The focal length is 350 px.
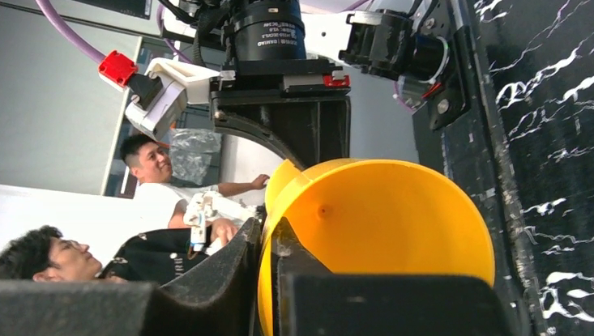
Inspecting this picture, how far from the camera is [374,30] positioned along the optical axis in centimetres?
45.7

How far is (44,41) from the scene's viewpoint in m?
2.810

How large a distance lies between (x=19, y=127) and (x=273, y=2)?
3106 millimetres

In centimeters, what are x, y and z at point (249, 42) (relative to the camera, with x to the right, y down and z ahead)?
(-3.4, -9.1, 25.6)

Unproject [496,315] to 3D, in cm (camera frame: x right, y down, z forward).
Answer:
(1.8, 1.3, 3.2)

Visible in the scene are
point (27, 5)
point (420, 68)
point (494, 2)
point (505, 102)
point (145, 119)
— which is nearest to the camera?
point (145, 119)

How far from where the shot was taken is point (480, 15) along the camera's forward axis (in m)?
0.464

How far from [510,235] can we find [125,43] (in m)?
3.440

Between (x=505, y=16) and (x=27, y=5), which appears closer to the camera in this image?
(x=505, y=16)

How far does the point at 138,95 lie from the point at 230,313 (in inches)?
7.70

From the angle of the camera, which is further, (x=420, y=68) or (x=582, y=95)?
(x=420, y=68)

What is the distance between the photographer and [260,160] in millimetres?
2573

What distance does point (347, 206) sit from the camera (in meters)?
0.193

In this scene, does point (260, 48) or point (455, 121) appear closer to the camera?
point (260, 48)

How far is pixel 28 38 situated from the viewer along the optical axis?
109.56 inches

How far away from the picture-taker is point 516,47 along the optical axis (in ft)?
1.314

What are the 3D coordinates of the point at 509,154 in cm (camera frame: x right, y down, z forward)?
(23.0, -1.5, 38.9)

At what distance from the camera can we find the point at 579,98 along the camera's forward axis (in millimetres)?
326

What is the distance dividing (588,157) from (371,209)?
0.247 metres

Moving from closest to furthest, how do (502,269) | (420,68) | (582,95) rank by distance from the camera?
(582,95) → (502,269) → (420,68)

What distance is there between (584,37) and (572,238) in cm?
18.2

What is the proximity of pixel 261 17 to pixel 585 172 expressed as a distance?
0.990 feet

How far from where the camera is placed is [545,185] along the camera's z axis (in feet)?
1.124
